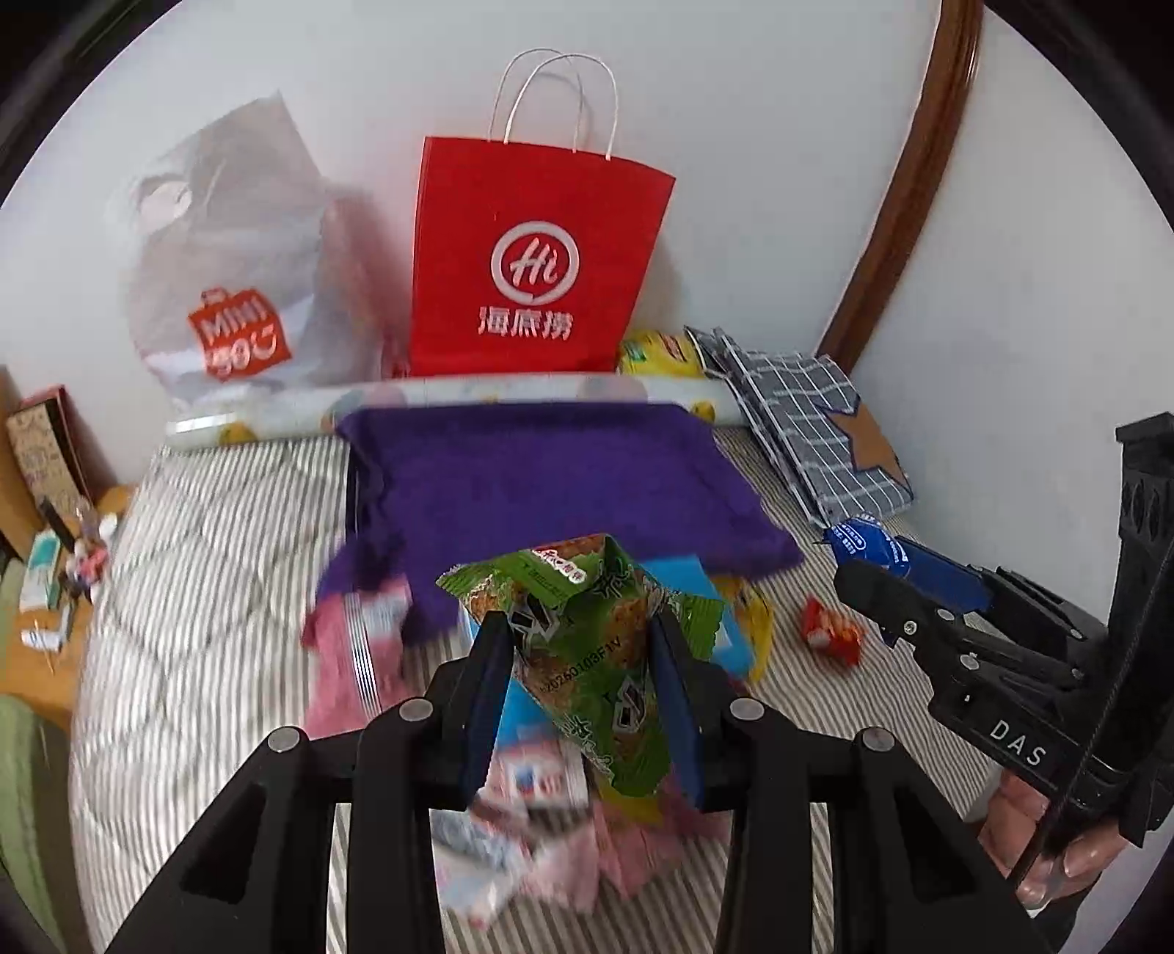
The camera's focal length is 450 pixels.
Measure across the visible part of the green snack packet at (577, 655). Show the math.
Real size ≈ 4.7 cm
Edges: (533, 697), (656, 582)
Apparent size = √((656 - 533)² + (697 - 582)²) = 168 px
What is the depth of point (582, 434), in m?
0.441
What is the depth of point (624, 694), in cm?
11.4
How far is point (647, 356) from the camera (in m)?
0.525
